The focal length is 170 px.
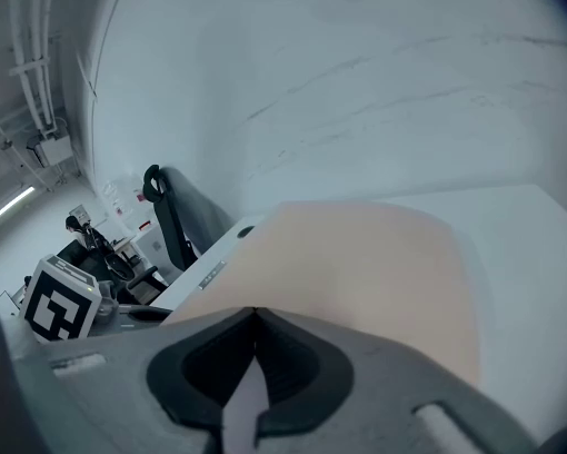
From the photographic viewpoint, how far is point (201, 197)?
0.743 metres

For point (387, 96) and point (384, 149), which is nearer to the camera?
point (387, 96)

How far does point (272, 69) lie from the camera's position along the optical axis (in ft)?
1.066

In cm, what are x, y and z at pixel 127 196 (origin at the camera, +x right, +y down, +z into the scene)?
(-114.4, -22.3, 90.7)

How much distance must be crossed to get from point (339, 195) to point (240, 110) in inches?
14.94

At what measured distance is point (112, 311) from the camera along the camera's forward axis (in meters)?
0.115

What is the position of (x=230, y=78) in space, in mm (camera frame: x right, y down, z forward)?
(-137, -431, 368)

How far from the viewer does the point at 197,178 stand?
67.7 cm

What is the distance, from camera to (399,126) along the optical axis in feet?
0.992

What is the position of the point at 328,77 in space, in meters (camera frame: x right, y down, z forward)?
(0.114, -0.331, 0.300)

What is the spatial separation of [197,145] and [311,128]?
45.4cm

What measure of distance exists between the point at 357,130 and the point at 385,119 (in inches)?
2.64

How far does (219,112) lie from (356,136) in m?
0.417

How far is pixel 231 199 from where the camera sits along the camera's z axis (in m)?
0.660

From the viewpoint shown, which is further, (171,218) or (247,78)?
(171,218)

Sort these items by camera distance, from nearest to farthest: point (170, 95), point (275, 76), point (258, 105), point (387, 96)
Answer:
1. point (387, 96)
2. point (275, 76)
3. point (258, 105)
4. point (170, 95)

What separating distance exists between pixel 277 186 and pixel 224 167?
22.7cm

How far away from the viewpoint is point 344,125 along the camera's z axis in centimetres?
35.3

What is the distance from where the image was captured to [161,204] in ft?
2.404

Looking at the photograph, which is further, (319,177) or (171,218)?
(171,218)

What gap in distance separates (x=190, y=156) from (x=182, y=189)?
24.0cm

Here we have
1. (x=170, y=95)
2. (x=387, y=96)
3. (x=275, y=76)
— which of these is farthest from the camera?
(x=170, y=95)

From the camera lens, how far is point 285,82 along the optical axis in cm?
33.8
